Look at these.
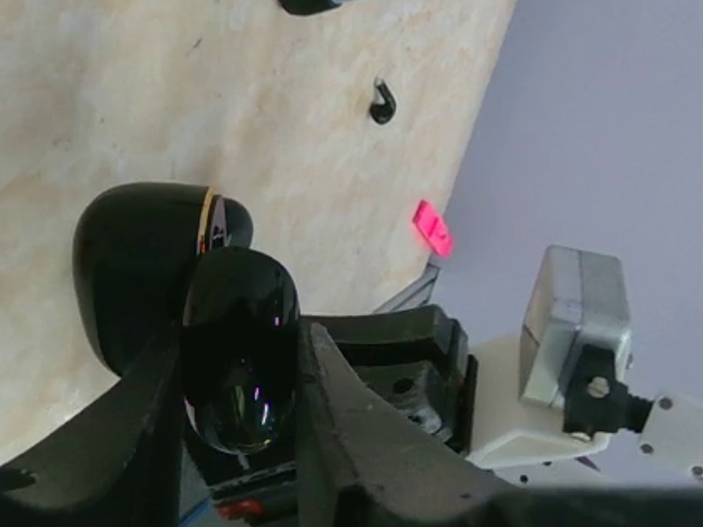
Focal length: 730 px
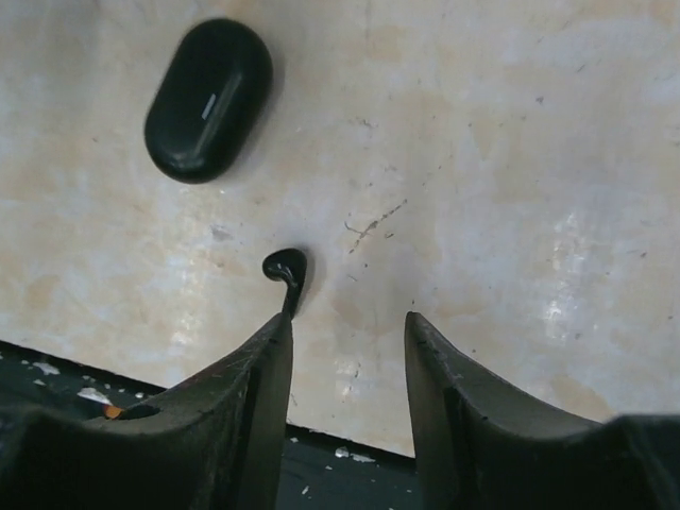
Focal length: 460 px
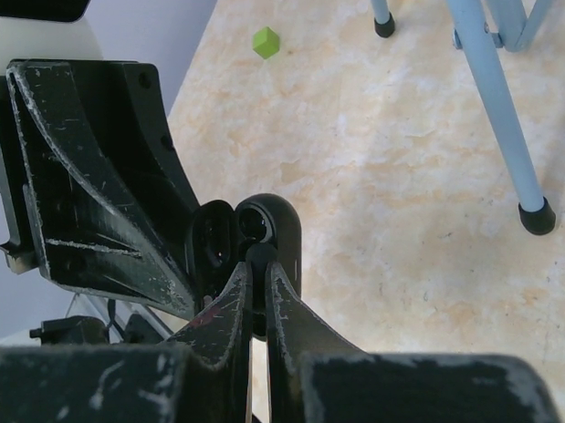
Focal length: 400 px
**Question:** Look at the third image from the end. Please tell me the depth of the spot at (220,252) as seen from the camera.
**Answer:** about 13.0 centimeters

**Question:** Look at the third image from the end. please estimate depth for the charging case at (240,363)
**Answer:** about 12.6 centimeters

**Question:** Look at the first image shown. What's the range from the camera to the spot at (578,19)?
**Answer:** about 81.8 centimeters

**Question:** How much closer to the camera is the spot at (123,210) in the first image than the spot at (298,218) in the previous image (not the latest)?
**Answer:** 6.2 centimeters

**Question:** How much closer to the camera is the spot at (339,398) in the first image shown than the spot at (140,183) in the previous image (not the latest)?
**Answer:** 10.6 centimeters

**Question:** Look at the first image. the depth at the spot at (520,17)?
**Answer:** about 83.5 centimeters

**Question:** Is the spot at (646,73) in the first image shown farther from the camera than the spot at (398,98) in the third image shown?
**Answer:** yep

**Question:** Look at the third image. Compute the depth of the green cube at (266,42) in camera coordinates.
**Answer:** about 51.5 centimeters

